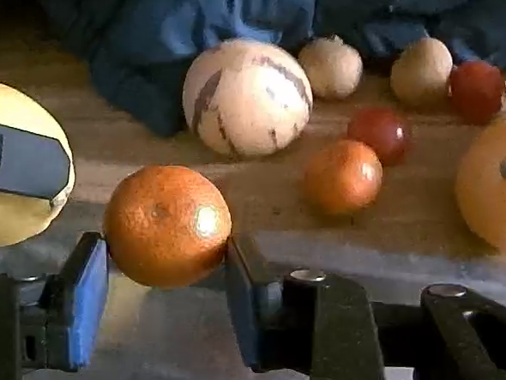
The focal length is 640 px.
**If you extend the line from the striped pale melon through the small orange mandarin at (x=168, y=226) beyond the small orange mandarin at (x=168, y=226), does it keep heading right or left horizontally?
(1) right
(2) left**
(2) left

**If you walked around to the far side and faced the camera, would the striped pale melon be on your left or right relative to the small orange mandarin at (x=168, y=226)?
(1) left
(2) right**
(1) left

**The dark blue cloth at (x=417, y=15) would fall on which page of a book spread, left or right, if the image is printed mirrored?
(1) right
(2) left**
(2) left

**If a depth map placed the striped pale melon at the distance where the small orange mandarin at (x=168, y=226) really is, would the mapped distance for the striped pale melon be too low or too high?
(1) too high
(2) too low**
(2) too low

**If the dark blue cloth at (x=417, y=15) were slid sideways to the farther side edge of the photo, which edge would it reach, left or right?
(1) right
(2) left**
(2) left

